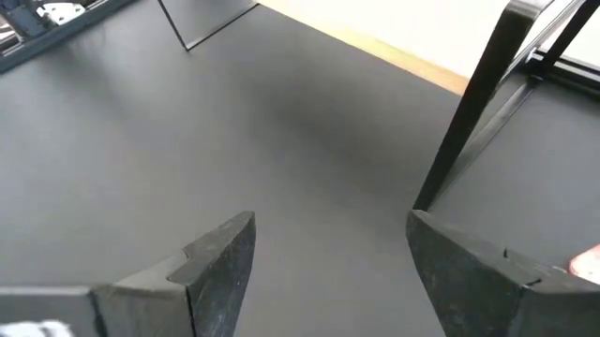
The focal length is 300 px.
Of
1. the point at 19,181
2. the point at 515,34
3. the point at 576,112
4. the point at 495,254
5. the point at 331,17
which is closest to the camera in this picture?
the point at 495,254

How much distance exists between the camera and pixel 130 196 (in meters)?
0.31

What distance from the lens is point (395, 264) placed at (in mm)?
231

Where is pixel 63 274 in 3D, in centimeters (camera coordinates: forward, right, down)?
(27.7, -22.1, 9.7)

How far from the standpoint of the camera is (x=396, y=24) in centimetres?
15.7

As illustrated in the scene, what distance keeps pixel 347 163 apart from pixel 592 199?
192mm

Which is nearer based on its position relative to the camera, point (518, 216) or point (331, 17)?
point (331, 17)

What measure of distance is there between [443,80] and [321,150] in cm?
17.1

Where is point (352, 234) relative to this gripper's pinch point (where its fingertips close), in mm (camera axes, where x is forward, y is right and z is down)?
(142, 31, 35)

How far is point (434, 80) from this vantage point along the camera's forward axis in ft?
0.47

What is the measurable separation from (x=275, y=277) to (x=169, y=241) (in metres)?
0.11

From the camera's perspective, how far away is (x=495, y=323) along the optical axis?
0.06 m

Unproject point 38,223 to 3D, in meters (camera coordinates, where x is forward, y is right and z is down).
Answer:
(0.315, -0.277, 0.056)

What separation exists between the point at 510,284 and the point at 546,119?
29.3 centimetres

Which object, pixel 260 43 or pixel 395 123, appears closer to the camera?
pixel 395 123

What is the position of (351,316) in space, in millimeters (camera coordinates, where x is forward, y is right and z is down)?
(217, 36, 106)

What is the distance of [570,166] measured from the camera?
9.74 inches

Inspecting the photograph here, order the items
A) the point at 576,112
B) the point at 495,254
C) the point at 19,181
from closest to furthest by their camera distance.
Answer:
the point at 495,254 < the point at 576,112 < the point at 19,181

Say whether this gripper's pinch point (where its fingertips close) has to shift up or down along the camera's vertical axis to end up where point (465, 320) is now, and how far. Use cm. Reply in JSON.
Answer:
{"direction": "down", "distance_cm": 1.8}

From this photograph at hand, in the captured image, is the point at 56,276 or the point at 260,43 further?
the point at 260,43

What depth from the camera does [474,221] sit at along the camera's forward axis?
0.24 m

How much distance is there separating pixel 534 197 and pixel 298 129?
0.713 feet

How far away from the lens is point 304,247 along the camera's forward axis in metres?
0.25

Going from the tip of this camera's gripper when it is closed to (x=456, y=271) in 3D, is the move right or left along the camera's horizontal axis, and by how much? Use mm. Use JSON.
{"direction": "right", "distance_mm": 29}

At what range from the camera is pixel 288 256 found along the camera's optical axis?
251mm

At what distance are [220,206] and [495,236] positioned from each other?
0.23 metres

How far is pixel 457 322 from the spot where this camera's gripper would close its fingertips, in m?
0.05
